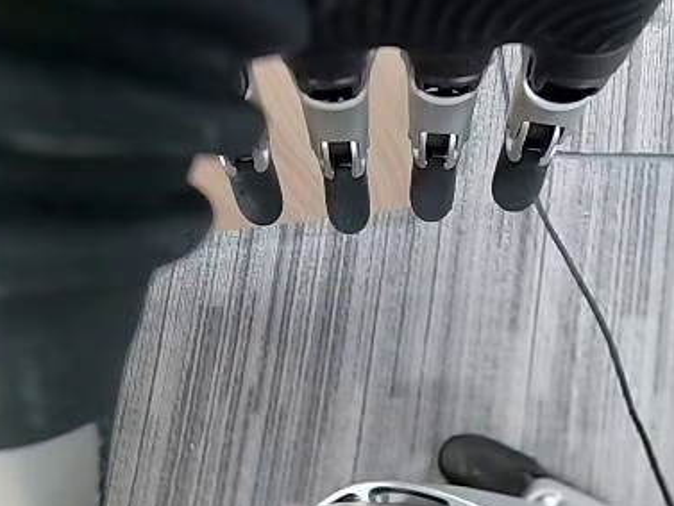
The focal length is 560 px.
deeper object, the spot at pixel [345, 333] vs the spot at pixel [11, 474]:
the spot at pixel [345, 333]
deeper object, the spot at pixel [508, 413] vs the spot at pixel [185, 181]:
the spot at pixel [508, 413]
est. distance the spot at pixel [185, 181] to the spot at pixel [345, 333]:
22.8 inches
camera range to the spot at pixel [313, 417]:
24.2 inches
